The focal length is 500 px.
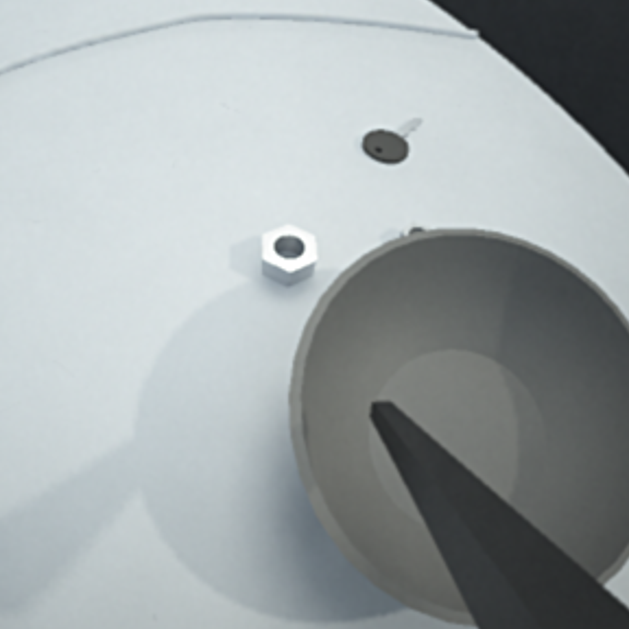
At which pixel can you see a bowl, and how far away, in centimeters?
(488, 394), 16.6 centimeters

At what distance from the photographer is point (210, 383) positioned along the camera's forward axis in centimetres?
15.9

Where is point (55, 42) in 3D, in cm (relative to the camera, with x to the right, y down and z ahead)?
(-17.1, -18.3, 26.7)

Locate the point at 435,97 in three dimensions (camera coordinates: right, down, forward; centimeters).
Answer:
(7.5, -12.2, 26.7)

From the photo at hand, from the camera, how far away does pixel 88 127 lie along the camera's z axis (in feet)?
0.72

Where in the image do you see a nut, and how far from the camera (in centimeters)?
(289, 243), 18.9 centimeters

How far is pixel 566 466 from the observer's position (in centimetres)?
14.9

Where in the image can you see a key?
(389, 143)

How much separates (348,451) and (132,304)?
0.299 ft

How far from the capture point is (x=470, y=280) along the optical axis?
170 millimetres

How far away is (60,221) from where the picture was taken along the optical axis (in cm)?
18.6

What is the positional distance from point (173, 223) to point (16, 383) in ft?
0.29

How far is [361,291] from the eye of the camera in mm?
153

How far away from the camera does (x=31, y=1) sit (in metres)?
0.31

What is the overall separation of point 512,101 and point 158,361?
258 mm

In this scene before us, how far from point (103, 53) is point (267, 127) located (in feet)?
0.43

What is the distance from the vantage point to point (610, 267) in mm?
211
